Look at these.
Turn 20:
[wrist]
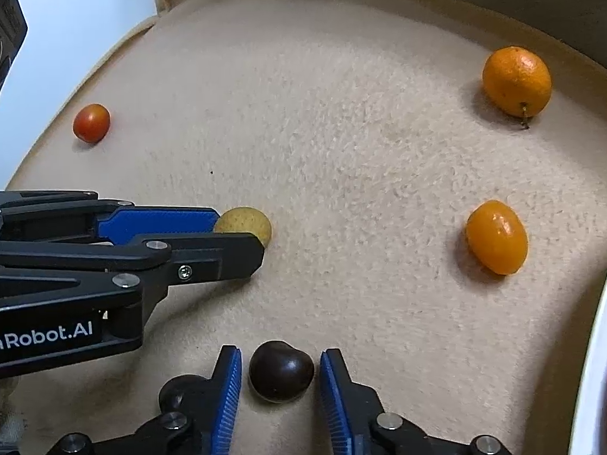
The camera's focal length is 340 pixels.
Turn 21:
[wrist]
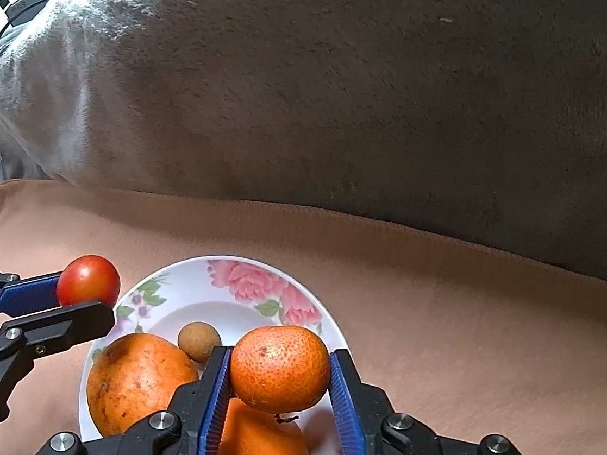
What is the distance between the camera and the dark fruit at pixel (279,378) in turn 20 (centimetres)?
The camera is 11.7 cm from the dark fruit at pixel (279,378) in turn 20.
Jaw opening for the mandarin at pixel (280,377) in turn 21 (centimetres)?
Something like 3.3 cm.
